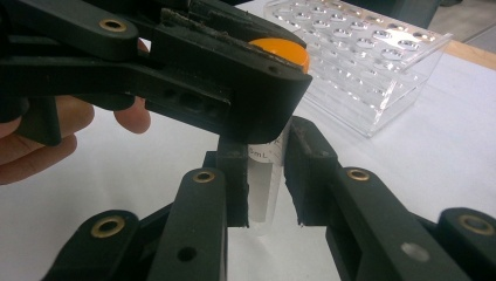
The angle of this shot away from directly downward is 43°.
